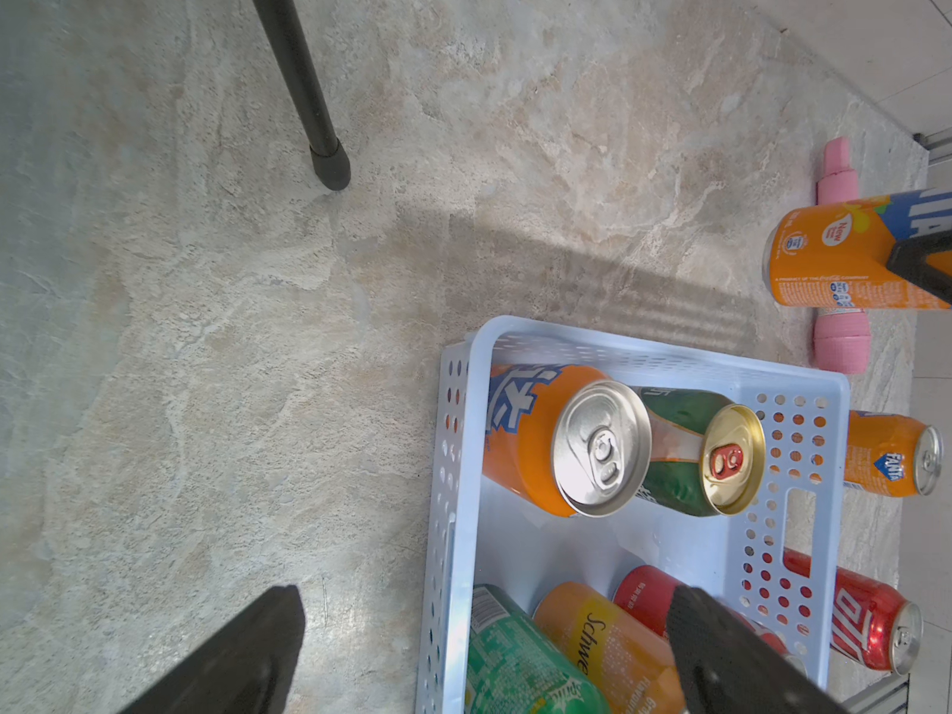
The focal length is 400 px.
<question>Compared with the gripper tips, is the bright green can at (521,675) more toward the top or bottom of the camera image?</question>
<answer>bottom</answer>
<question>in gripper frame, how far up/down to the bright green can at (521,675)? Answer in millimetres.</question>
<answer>115 mm down</answer>
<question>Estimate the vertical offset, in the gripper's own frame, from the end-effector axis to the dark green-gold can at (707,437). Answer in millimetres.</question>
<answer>27 mm down</answer>
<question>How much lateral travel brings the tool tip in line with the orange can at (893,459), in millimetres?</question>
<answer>325 mm right</answer>
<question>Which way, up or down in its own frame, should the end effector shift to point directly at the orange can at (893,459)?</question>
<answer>down</answer>
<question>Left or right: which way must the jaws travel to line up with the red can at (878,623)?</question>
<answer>right</answer>
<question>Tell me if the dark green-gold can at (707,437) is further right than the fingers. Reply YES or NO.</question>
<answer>YES</answer>
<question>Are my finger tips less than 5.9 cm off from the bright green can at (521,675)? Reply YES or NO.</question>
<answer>NO</answer>
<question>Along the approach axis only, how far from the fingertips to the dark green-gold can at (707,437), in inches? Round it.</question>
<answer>4 in</answer>
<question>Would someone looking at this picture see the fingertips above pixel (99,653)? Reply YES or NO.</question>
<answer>YES</answer>
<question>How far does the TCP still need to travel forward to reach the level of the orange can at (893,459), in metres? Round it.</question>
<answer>0.19 m</answer>
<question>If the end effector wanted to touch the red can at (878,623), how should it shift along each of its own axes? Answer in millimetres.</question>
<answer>312 mm right, 219 mm down, 137 mm forward</answer>
